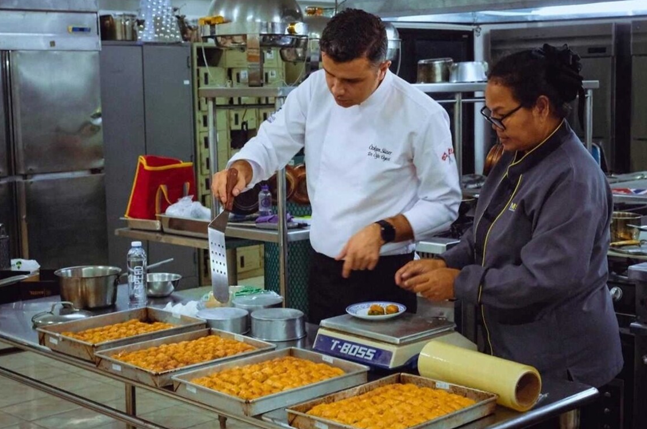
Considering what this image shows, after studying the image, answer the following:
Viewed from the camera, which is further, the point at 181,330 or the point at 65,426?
the point at 65,426

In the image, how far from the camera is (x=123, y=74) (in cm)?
742

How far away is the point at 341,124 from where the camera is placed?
295 cm

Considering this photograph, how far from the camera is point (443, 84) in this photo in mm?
4299

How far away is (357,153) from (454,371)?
3.08 feet

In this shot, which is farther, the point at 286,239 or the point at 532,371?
the point at 286,239

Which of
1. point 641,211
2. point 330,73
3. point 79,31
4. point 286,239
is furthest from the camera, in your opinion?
point 79,31

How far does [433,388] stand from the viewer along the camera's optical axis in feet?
7.07

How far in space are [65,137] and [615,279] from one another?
4.31 m

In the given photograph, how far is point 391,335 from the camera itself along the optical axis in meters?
2.37

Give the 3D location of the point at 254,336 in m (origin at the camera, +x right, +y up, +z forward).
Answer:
(-0.20, -0.35, 2.72)

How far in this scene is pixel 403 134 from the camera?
2.83 m

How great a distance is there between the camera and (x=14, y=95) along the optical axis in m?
6.54

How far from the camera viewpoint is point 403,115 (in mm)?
2855

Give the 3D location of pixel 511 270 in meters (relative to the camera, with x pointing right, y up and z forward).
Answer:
(0.44, -0.13, 2.23)

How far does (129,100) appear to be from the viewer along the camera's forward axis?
7.49 m

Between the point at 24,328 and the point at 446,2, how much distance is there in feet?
9.56

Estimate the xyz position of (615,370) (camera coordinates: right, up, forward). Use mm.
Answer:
(730, -391, 2373)

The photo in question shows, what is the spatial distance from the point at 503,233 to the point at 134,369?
97 cm

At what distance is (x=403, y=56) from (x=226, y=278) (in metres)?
5.92

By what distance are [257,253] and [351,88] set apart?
5.92 meters

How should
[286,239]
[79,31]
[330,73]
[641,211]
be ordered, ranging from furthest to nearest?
1. [79,31]
2. [641,211]
3. [286,239]
4. [330,73]
